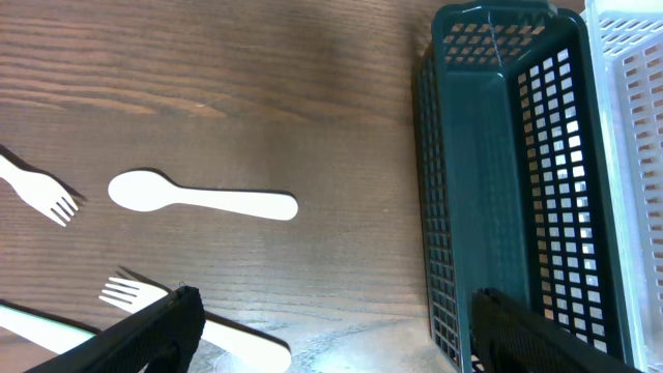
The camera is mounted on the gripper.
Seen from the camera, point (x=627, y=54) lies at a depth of 13.5 inches.
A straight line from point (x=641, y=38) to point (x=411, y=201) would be 11.0 inches long.
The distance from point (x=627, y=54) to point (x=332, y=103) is 12.2 inches.
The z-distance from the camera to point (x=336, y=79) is 12.7 inches.
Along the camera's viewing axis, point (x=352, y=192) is 12.3 inches out.
